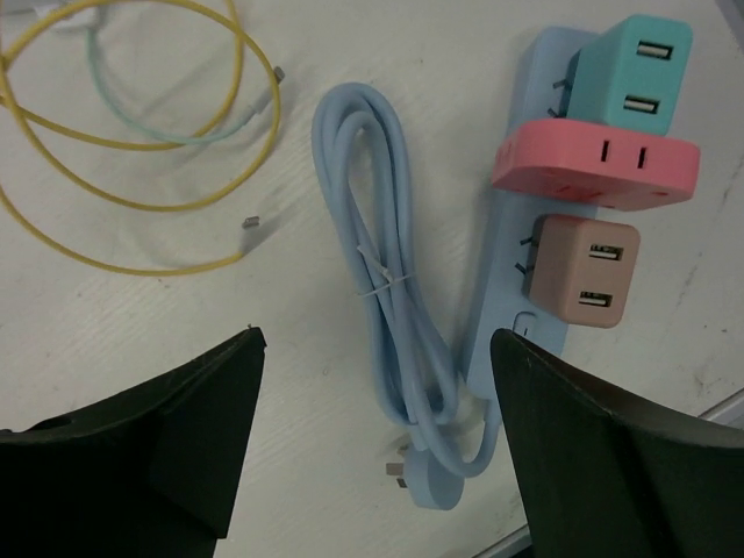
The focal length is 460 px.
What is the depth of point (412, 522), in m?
0.268
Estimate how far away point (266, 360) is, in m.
0.247
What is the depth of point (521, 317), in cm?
22.3
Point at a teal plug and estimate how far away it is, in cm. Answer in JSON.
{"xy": [626, 84], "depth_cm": 15.8}
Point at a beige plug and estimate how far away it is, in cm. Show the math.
Location: (585, 264)
Edges: (573, 323), (593, 220)
Size in pixels = √((593 - 573)² + (323 - 220)²) = 105 px
Actual size ≈ 4.1 cm
Distance from the camera = focal length · actual size / size in pixels = 460 · 4.1 / 105 = 18.0 cm
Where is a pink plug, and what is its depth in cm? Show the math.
Location: (553, 157)
Edges: (500, 148), (695, 181)
Size in pixels = √((695 - 500)² + (181 - 148)²) = 198 px
Actual size ≈ 6.9 cm
Distance from the camera = focal length · actual size / size in pixels = 460 · 6.9 / 198 = 16.0 cm
